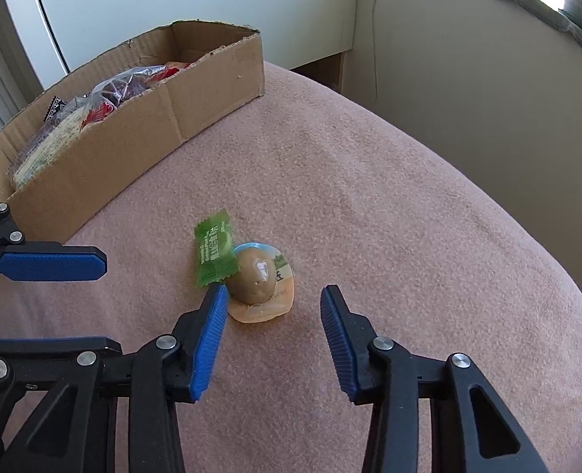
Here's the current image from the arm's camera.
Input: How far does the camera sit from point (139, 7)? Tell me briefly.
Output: The camera sees point (139, 7) at a depth of 0.23 meters.
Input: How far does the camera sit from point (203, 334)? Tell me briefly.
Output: The camera sees point (203, 334) at a depth of 0.08 meters.
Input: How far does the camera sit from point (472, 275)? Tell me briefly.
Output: The camera sees point (472, 275) at a depth of 0.14 meters.
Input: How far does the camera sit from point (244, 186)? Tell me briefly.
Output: The camera sees point (244, 186) at a depth of 0.17 meters.
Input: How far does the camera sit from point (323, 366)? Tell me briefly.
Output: The camera sees point (323, 366) at a depth of 0.12 meters.
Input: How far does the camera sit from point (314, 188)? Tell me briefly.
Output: The camera sees point (314, 188) at a depth of 0.17 meters.
